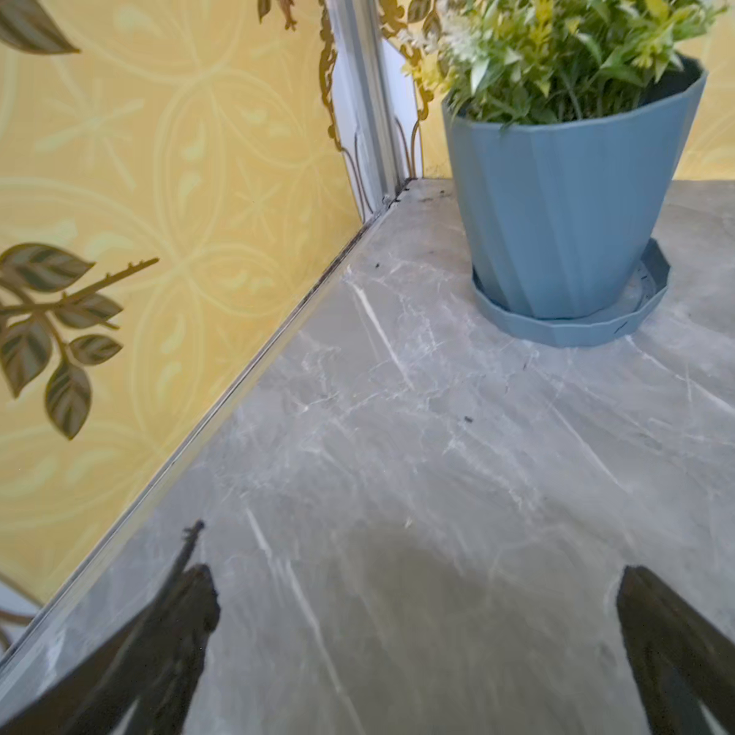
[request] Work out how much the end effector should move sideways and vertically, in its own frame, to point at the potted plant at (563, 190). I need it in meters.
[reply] You'd move 0.075 m to the right and 0.065 m up.
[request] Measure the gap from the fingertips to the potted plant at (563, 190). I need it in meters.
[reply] I'd put it at 0.181 m.
